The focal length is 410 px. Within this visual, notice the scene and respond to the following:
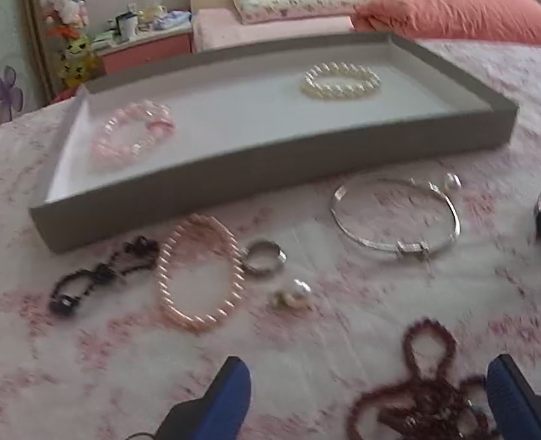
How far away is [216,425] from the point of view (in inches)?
3.49

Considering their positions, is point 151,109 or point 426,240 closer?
point 426,240

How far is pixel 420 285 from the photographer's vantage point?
0.578 feet

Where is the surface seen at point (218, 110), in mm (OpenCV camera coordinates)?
(-46, -91, 332)

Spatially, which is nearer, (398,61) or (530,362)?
(530,362)

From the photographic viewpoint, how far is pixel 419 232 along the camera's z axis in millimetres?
203

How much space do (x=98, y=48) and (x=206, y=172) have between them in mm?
1911

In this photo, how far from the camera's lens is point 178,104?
35.2 centimetres

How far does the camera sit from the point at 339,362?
153 millimetres

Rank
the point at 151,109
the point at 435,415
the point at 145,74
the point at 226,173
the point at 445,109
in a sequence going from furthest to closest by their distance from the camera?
the point at 145,74 → the point at 151,109 → the point at 445,109 → the point at 226,173 → the point at 435,415

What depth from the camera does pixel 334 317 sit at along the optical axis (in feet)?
0.556

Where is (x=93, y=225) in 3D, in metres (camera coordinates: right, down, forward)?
(-0.103, 0.001, 0.219)

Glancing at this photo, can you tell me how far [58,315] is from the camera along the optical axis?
188mm

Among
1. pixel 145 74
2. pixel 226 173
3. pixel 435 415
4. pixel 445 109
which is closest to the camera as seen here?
pixel 435 415

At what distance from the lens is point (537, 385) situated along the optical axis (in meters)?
0.128

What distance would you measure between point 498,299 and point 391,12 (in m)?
1.270

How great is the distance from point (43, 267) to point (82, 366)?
82 mm

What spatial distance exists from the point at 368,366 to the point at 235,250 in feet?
0.292

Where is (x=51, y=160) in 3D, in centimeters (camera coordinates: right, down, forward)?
(-15.5, -4.4, 25.3)

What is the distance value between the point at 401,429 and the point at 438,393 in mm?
21

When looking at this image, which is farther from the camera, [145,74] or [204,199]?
[145,74]

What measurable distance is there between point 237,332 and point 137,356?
4.7 cm

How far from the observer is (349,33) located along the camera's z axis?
389 mm
